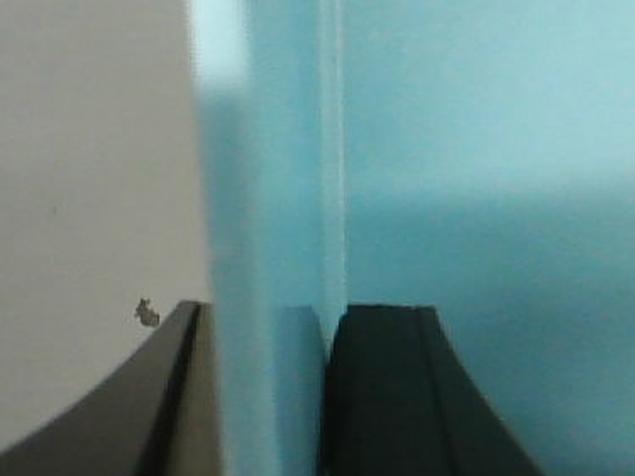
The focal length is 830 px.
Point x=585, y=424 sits 7.3 inches from the camera.
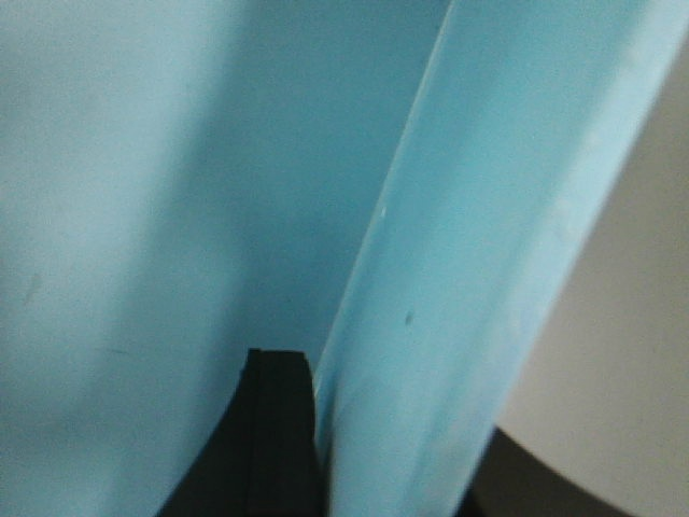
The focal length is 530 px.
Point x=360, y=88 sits 5.3 inches from the camera.
